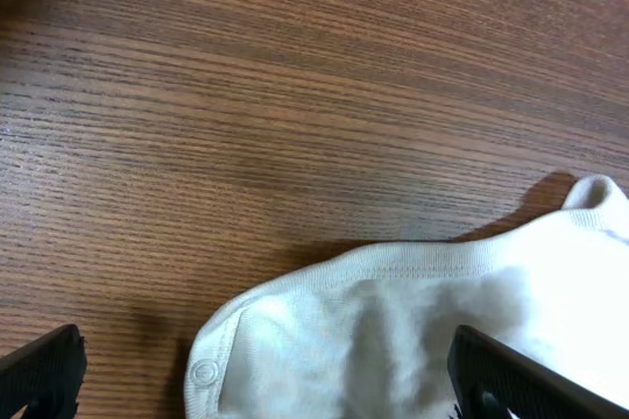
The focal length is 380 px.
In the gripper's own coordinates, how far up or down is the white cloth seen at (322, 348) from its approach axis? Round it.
Down by 4 cm
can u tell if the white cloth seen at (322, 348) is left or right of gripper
Right
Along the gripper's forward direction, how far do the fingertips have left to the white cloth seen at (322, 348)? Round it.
~3 cm
